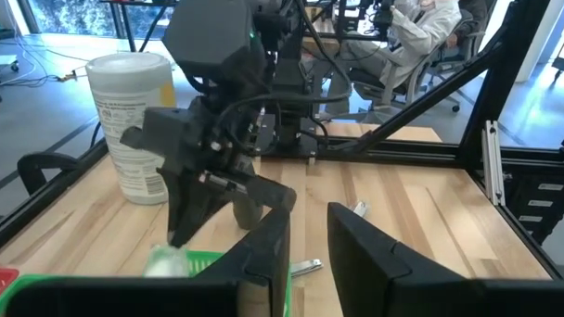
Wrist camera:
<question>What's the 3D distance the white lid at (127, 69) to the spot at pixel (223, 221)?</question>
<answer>24.6 centimetres.</answer>
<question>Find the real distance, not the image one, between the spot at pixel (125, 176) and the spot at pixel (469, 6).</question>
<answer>319.6 centimetres.</answer>
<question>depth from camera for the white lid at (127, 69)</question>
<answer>38.4 centimetres.</answer>
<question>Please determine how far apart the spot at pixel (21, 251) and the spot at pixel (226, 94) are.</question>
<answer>37.3 centimetres.</answer>
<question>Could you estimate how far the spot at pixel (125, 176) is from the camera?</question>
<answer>45.7 centimetres.</answer>
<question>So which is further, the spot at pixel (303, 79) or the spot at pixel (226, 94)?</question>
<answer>The spot at pixel (303, 79).</answer>
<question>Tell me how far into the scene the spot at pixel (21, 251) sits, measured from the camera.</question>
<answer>39.5 centimetres.</answer>
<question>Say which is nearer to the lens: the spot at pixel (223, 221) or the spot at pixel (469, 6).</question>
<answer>The spot at pixel (223, 221).</answer>
